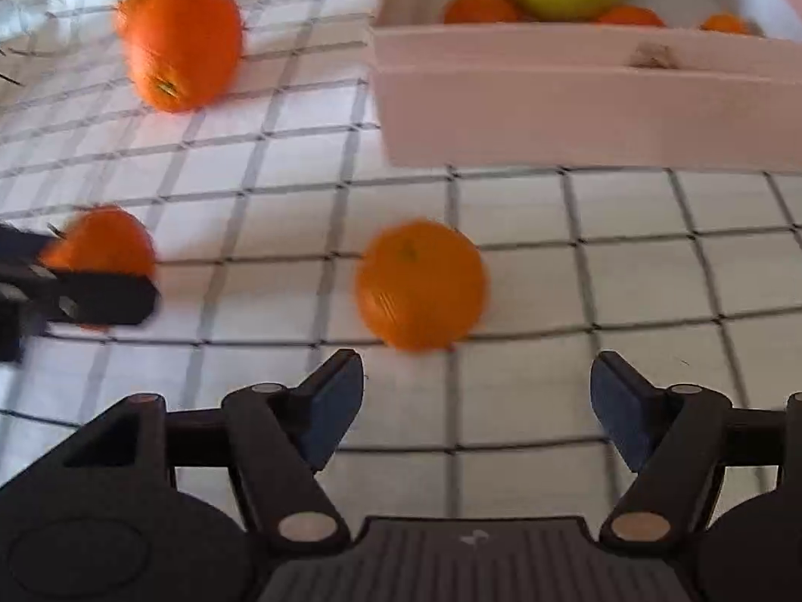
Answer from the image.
### What's the actual width across the large orange at (420,279)?
Around 4.1 centimetres

### Please report the distance between the lens and the pink box at (529,92).
Around 21.0 centimetres

### Estimate the distance from the camera to the large orange at (420,279).
Around 16.7 centimetres

